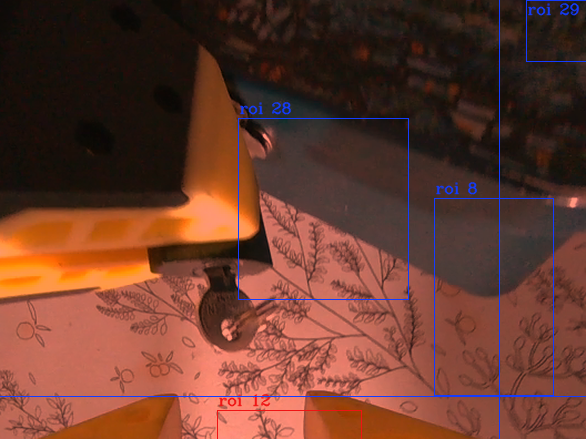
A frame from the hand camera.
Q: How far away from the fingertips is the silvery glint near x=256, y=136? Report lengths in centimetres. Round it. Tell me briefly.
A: The straight-line distance between the gripper tips and the silvery glint near x=256, y=136 is 7cm.
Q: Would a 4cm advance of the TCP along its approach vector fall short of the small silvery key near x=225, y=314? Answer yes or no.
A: no
